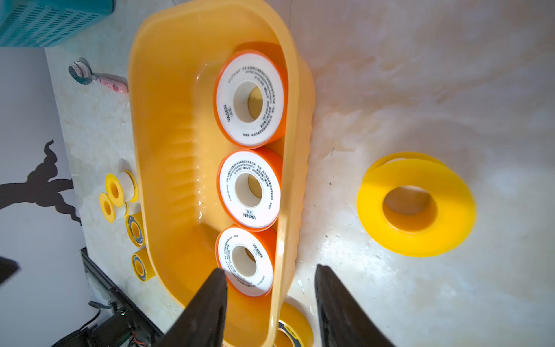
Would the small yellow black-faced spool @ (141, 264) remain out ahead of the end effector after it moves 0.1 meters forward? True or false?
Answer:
true
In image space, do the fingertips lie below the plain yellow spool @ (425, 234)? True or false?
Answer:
true
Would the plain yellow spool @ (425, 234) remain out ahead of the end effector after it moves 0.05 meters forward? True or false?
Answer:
false
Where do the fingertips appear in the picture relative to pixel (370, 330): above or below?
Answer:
above
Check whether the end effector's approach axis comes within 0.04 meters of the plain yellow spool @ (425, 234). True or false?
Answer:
false
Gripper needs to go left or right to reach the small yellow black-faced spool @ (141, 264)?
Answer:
left
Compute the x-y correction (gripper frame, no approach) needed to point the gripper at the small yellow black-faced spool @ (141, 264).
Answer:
0.239 meters to the left, 0.214 meters down
